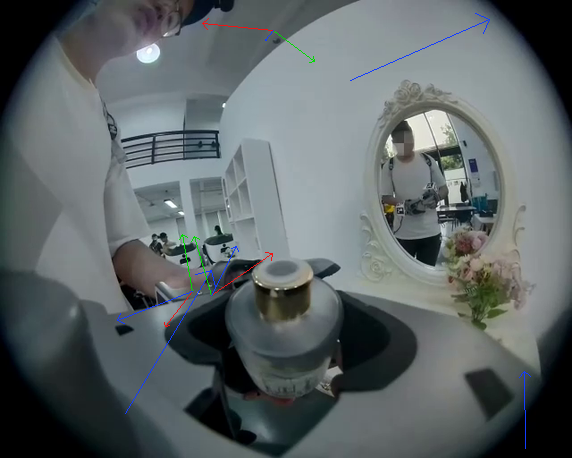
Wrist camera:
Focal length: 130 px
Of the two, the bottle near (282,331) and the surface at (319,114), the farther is the surface at (319,114).
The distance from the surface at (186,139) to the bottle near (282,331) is 13.0 feet.
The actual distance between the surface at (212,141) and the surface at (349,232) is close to 12.0 feet.
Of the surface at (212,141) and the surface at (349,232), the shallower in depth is the surface at (349,232).
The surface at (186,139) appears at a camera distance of 8.0 feet.
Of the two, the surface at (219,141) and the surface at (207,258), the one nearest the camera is the surface at (207,258).
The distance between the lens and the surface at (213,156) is 9.0 feet.
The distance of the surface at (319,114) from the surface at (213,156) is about 10.1 feet.
